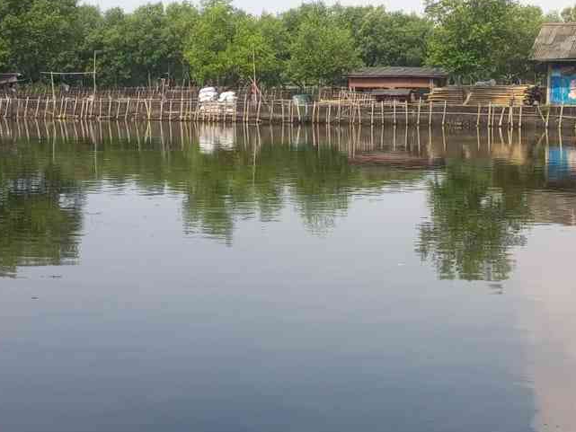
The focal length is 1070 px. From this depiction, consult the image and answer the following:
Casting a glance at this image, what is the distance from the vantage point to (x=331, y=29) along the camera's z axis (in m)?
73.4

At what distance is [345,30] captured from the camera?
74.2 meters

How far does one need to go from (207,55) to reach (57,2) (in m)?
10.5

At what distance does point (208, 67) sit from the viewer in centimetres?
7136

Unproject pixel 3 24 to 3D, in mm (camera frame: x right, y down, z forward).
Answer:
(-18075, -12145, 66845)

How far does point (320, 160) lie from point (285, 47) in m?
41.8

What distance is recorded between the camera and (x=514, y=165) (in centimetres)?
3449

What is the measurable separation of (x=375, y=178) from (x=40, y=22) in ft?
139

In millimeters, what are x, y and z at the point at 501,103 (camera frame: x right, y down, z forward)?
(11785, -6219, 59346)

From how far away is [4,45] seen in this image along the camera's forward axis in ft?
221

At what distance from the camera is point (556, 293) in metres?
14.6

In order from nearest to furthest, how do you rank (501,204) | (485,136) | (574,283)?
(574,283) < (501,204) < (485,136)

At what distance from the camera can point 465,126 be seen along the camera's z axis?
57.6m

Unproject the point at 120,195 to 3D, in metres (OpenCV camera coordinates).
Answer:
(-4.00, -0.50, 25.46)

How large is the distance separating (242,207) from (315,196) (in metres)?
2.86

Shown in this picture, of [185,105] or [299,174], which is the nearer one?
[299,174]

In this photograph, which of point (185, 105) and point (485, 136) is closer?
point (485, 136)

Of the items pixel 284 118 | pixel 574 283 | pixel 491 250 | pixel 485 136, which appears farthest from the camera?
pixel 284 118

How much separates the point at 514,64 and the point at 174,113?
81.4 ft

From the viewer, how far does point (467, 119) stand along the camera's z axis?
57830 millimetres

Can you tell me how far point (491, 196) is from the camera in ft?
84.1

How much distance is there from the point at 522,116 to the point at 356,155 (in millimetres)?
20479

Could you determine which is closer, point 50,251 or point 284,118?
point 50,251
